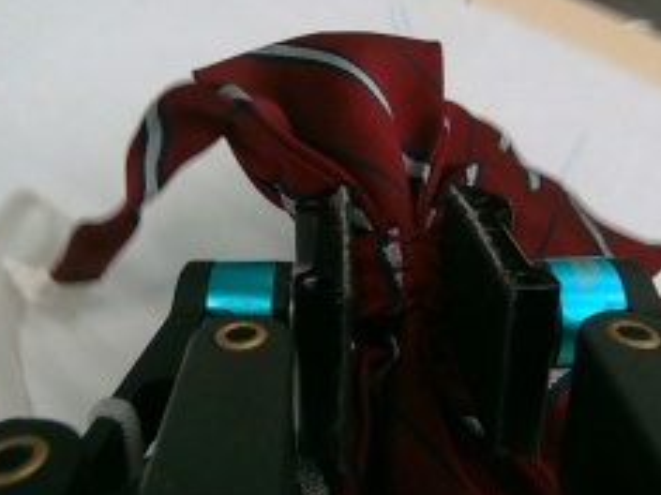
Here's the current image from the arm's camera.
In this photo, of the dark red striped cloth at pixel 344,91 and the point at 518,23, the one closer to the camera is the dark red striped cloth at pixel 344,91.
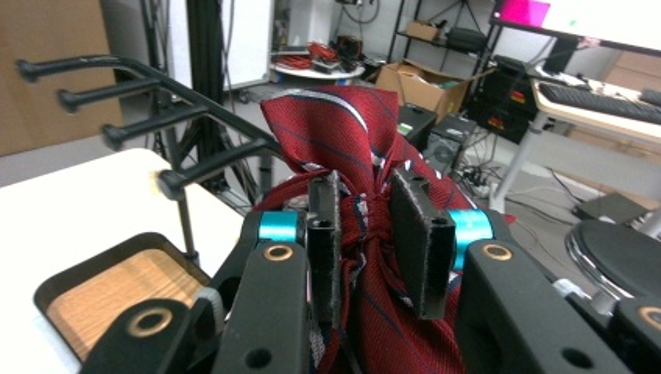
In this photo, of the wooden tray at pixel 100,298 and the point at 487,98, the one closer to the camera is the wooden tray at pixel 100,298.
